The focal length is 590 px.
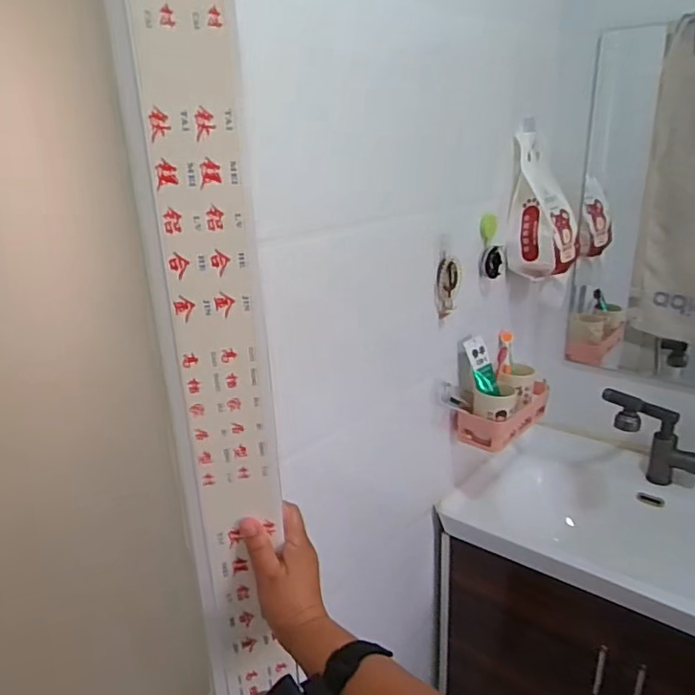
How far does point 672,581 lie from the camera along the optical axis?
1.202 m

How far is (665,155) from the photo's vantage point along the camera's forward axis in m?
1.216

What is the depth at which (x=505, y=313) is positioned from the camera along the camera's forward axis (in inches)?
51.99

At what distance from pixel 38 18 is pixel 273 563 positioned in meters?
0.625

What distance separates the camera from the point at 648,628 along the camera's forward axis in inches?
38.85

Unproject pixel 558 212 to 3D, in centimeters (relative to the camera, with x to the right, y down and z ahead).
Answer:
(45.6, -28.9, 127.5)

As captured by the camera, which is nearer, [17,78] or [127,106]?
[127,106]

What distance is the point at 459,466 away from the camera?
1392 mm

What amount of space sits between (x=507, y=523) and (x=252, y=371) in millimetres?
1039

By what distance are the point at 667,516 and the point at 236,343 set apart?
1192mm

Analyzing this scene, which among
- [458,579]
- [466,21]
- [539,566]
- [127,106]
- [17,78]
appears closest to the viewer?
[127,106]

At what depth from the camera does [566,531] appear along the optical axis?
1310mm

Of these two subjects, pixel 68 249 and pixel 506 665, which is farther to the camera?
pixel 506 665

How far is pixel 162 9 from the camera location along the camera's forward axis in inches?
15.55

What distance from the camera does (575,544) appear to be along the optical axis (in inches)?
51.41

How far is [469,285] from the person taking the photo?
1.215 m

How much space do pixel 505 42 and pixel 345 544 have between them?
122.7 centimetres

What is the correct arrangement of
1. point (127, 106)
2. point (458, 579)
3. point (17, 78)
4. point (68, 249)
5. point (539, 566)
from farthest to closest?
point (458, 579) > point (539, 566) > point (68, 249) > point (17, 78) > point (127, 106)

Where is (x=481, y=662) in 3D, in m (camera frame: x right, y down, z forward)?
(0.307, 0.724, 1.319)

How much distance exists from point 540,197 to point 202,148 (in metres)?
0.963

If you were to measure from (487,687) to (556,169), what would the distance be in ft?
3.932

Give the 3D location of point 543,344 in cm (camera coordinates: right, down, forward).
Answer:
(51.6, -0.7, 154.3)

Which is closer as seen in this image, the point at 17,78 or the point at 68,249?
the point at 17,78
